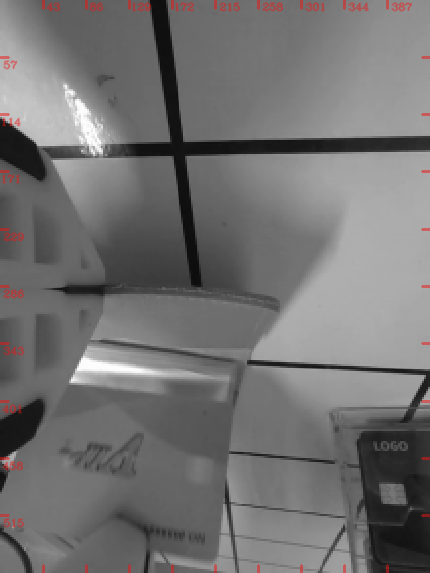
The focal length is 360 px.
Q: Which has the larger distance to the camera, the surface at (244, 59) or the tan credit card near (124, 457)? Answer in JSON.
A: {"result": "tan credit card near (124, 457)"}
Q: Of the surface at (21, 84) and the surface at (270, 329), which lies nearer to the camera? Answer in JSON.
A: {"result": "surface at (21, 84)"}
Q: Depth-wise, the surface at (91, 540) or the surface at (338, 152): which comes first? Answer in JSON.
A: {"result": "surface at (338, 152)"}
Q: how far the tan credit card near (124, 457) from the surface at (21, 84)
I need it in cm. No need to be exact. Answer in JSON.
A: {"result_cm": 14}
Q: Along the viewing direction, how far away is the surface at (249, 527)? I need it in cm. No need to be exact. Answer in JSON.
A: {"result_cm": 34}
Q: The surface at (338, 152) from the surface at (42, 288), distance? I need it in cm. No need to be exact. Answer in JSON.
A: {"result_cm": 8}
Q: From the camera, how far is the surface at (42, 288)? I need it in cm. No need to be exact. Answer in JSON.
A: {"result_cm": 6}
